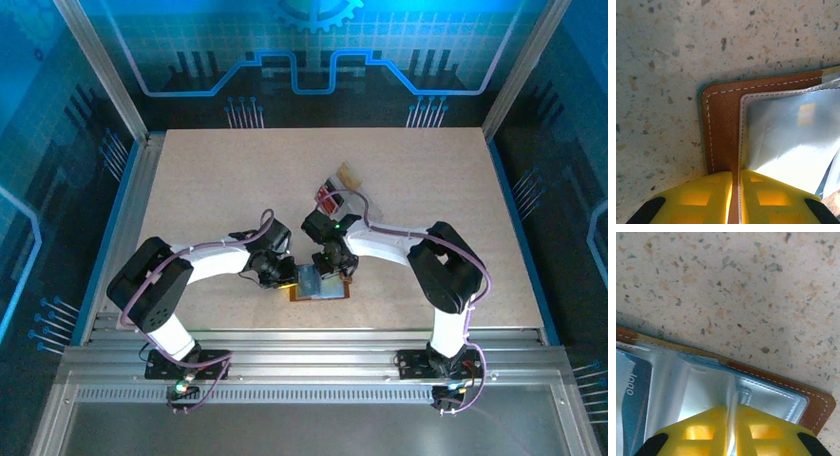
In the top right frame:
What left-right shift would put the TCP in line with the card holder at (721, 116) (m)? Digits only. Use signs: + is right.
-0.006
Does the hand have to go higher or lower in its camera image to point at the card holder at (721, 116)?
up
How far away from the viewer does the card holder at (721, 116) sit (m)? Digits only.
0.075
